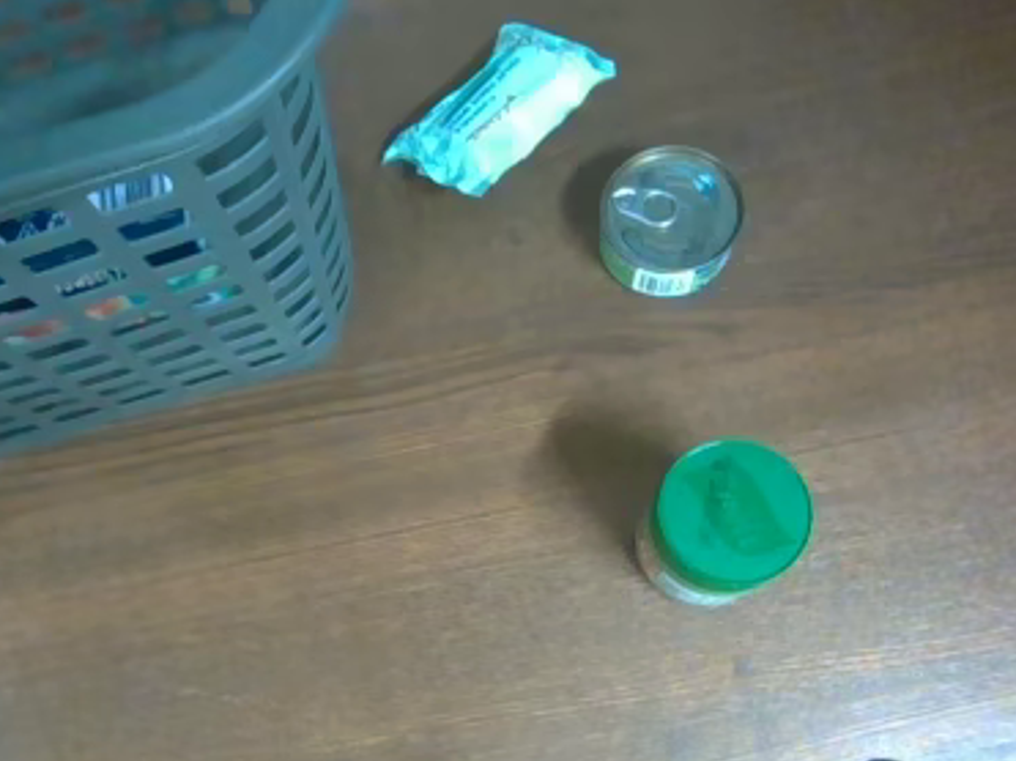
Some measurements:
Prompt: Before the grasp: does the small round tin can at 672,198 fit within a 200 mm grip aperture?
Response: yep

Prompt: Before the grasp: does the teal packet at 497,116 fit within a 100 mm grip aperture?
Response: yep

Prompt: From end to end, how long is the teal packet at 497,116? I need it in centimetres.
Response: I'd guess 11.2 cm.

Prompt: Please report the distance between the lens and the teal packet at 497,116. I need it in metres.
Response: 0.501 m from the camera.

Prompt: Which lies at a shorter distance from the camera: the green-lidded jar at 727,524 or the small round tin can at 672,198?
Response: The green-lidded jar, it seems.

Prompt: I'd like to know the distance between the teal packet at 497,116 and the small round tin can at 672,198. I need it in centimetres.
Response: Around 10.9 cm, point to point.

